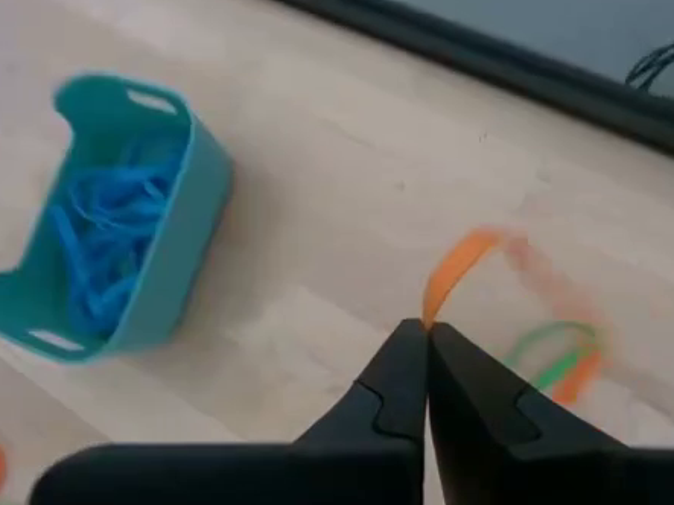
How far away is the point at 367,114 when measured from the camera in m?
0.30

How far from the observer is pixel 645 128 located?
241 millimetres

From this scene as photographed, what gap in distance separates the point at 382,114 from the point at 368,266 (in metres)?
0.09

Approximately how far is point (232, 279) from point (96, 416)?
0.12 metres

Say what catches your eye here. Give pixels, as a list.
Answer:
- orange rubber band (452, 276)

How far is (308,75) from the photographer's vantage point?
1.040ft

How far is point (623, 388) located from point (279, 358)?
0.607 ft

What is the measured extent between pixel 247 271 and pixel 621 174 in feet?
0.72

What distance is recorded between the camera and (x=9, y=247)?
0.36m

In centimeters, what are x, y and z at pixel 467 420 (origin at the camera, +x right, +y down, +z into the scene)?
(1.9, 2.5, 7.1)

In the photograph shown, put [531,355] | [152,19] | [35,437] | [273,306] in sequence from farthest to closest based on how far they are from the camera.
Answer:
[152,19], [35,437], [273,306], [531,355]

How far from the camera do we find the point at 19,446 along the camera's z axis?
13.07 inches

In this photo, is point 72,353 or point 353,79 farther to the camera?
point 353,79

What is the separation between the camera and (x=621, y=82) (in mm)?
242

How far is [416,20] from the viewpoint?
0.938ft

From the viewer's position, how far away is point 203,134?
27.2cm

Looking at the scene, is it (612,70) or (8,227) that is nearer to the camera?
(612,70)

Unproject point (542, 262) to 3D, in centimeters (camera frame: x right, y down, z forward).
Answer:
(11.0, 0.5, 25.6)
